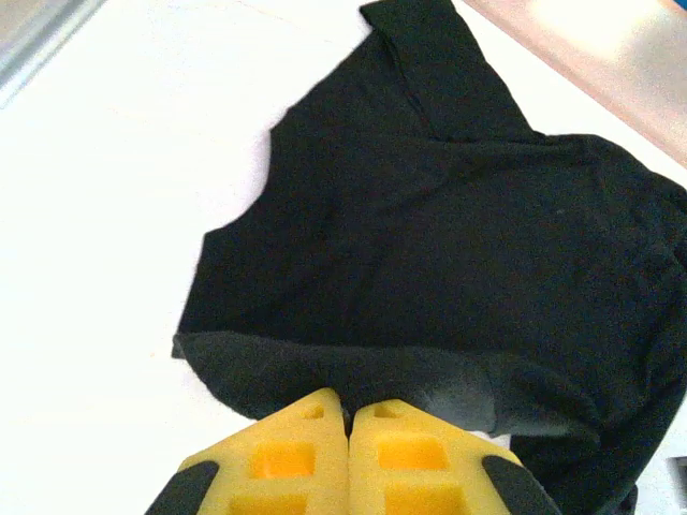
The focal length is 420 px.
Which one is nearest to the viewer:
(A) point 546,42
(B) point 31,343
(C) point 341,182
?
(B) point 31,343

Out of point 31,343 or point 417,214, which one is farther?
point 417,214

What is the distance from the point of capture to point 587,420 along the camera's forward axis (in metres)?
0.387

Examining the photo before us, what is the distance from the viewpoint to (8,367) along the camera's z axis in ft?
0.985

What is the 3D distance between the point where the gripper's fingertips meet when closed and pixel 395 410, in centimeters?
1.7

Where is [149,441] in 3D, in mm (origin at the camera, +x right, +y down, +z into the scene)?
(-148, 140, 318)

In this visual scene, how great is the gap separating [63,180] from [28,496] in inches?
9.10

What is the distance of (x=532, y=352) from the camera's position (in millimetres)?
416

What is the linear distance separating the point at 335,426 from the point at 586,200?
0.512 m

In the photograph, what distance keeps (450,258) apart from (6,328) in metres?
0.374

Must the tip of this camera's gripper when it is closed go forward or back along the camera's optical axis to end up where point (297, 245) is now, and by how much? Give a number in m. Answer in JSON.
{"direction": "forward", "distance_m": 0.281}

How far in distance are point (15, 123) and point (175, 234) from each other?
0.150 m

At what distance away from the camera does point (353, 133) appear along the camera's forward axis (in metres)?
0.416

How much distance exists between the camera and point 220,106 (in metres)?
0.385

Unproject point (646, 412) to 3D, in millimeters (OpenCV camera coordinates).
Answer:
(298, 153, 411)

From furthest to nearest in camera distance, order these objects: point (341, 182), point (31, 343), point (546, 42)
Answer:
point (546, 42)
point (341, 182)
point (31, 343)

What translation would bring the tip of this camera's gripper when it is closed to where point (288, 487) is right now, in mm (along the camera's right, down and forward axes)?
(-9, -3, -35)

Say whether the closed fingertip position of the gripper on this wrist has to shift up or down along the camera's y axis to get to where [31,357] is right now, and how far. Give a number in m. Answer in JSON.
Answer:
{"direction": "down", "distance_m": 0.039}

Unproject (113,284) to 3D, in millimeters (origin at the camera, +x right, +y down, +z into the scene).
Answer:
(-182, 22, 331)

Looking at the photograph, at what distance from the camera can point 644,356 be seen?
43.7cm

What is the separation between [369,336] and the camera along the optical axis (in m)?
0.377

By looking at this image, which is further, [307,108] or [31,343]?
[307,108]

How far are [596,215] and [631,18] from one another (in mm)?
211

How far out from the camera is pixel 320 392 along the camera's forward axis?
0.290ft

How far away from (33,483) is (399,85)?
464 mm

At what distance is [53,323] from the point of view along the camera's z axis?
12.33 inches

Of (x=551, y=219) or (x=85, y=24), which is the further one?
(x=551, y=219)
